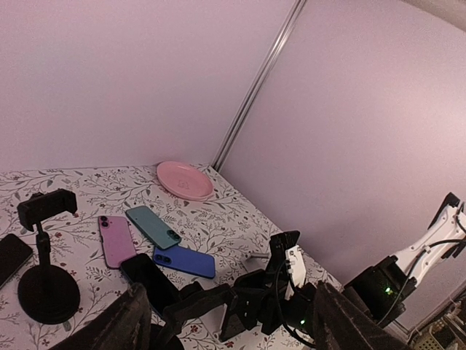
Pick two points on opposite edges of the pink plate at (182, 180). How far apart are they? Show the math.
Actual size ≈ 19.7 cm
Edge pixels: (157, 167), (211, 194)
Size in pixels = √((211 - 157)² + (194 - 167)²) = 60 px
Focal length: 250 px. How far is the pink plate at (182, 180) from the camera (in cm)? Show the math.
Depth = focal length · actual size / size in pixels = 250 · 19.7 / 60 = 82.1 cm
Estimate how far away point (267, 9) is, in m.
0.733
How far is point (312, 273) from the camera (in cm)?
69.6
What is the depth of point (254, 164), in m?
0.964
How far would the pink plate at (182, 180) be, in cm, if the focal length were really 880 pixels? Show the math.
Depth = focal length · actual size / size in pixels = 880 · 19.7 / 60 = 288.9 cm
